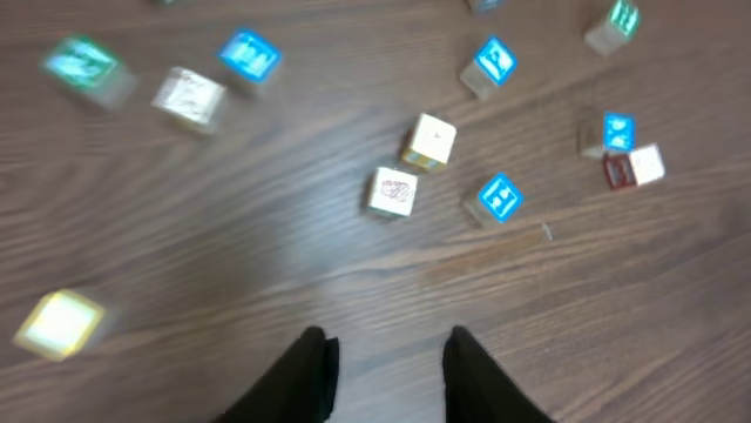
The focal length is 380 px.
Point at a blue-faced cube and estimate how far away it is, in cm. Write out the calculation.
Position in the image: (499, 196)
Edge pixels: (483, 189), (510, 217)
Apparent size = √((510 − 483)² + (217 − 189)²) = 39 px
Real size ≈ 3.1 cm
Depth = focal length × real size ÷ apparent size = 380 × 3.1 ÷ 39 = 30.2 cm
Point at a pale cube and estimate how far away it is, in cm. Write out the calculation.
Position in the image: (393, 192)
Edge pixels: (367, 186), (415, 199)
Apparent size = √((415 − 367)² + (199 − 186)²) = 50 px
Real size ≈ 3.7 cm
Depth = focal length × real size ÷ apparent size = 380 × 3.7 ÷ 50 = 28.1 cm
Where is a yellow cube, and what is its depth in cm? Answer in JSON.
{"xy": [56, 323], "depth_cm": 22.4}
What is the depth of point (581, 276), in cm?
34.6
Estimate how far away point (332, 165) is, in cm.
30.3
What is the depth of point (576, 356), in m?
0.337
